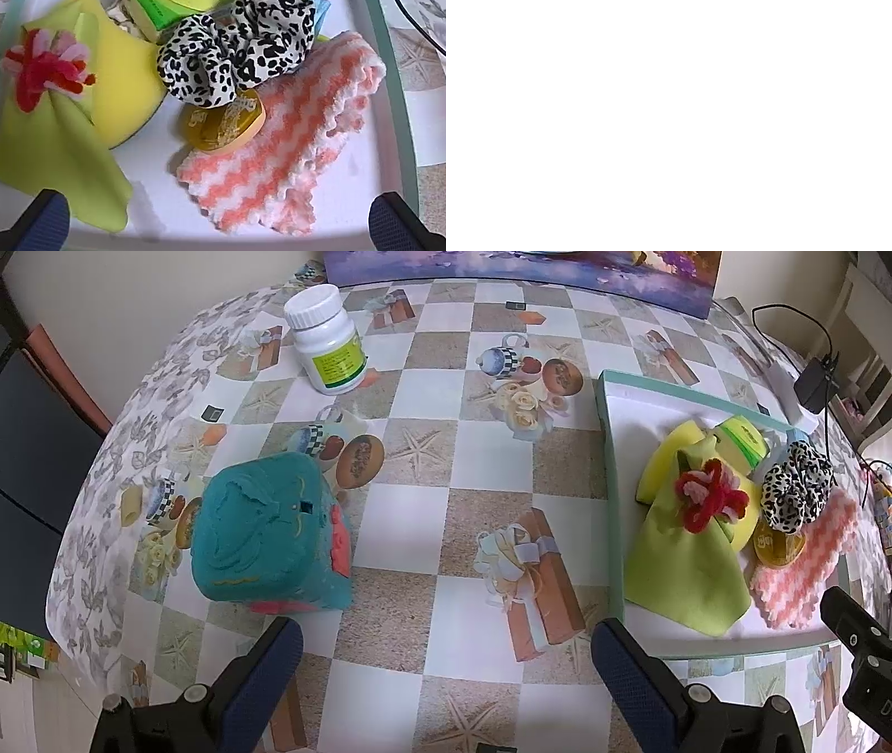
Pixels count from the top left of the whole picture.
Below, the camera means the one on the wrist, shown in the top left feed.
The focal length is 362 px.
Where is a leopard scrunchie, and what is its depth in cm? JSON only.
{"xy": [239, 40], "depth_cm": 20.1}
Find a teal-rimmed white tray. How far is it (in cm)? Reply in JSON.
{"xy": [398, 84], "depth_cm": 24.8}
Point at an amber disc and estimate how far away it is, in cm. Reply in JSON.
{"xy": [224, 123], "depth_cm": 21.2}
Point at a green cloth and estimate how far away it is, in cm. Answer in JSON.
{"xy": [57, 143], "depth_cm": 20.3}
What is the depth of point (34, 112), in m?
0.197
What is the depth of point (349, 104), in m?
0.181
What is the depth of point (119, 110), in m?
0.208
